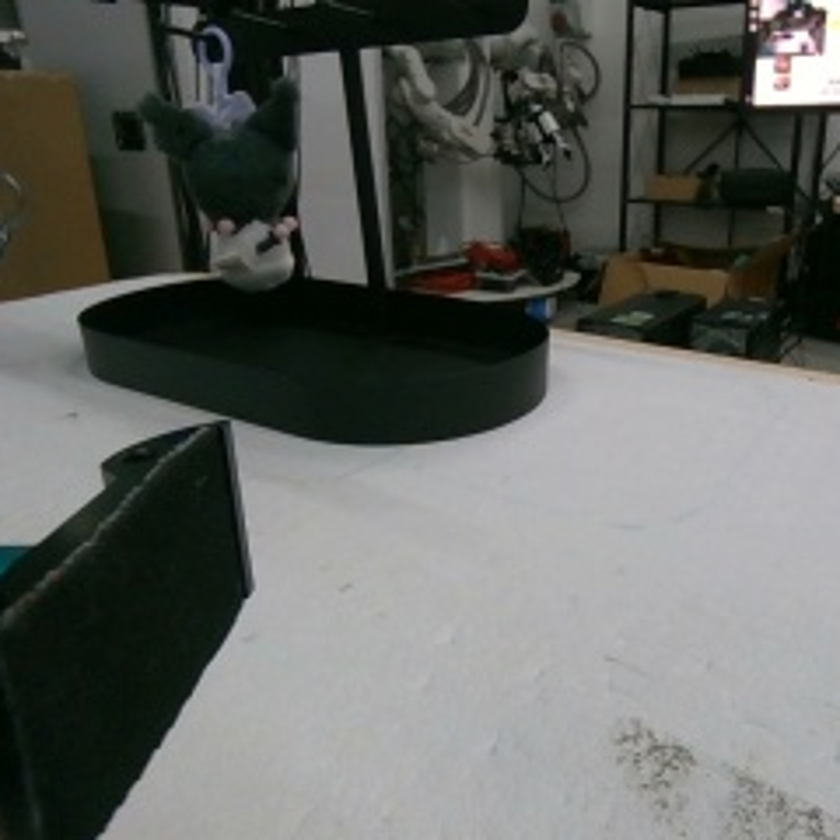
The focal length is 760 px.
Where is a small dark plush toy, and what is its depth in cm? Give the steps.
Location: (232, 148)
Edges: (218, 109), (237, 283)
Size in pixels = √((237 - 218)² + (283 - 109)²) = 175 px
Physical size ≈ 10.6 cm
Distance = focal length · physical size / size in pixels = 760 · 10.6 / 175 = 46.0 cm
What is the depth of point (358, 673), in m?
0.20
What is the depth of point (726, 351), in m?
1.74
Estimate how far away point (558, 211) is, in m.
3.29
